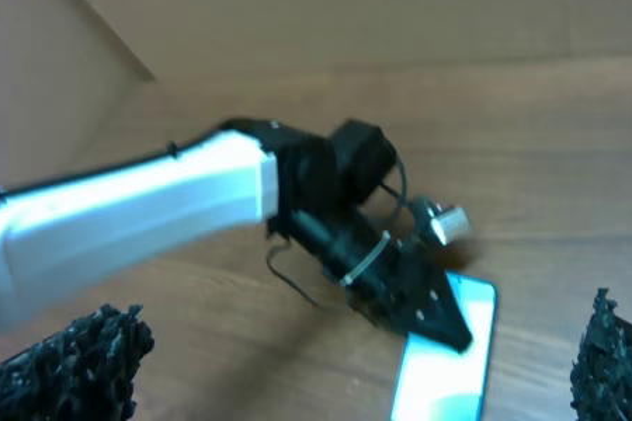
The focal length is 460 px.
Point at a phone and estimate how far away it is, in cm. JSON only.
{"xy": [441, 385], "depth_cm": 42.3}
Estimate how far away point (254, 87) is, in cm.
83.6
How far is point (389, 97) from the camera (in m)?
0.69
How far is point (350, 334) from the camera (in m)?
0.49
